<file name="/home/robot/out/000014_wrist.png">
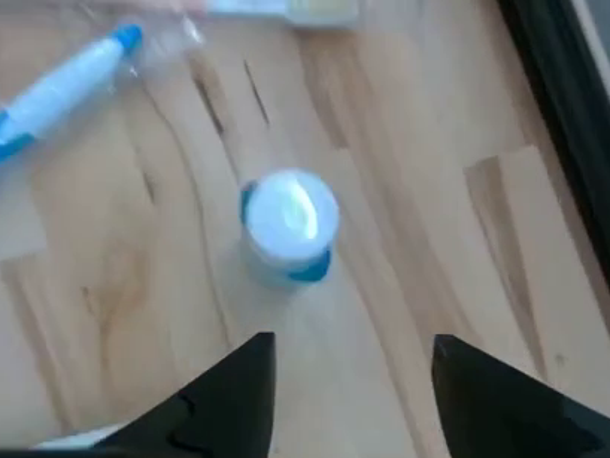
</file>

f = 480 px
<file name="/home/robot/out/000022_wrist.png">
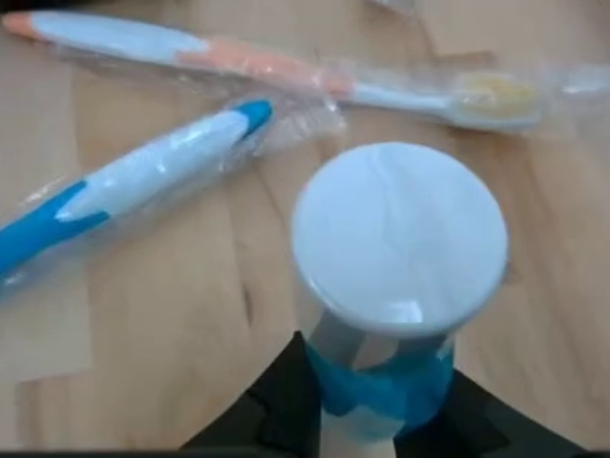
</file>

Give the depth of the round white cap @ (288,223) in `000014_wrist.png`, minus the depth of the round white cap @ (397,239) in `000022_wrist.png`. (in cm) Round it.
6 cm
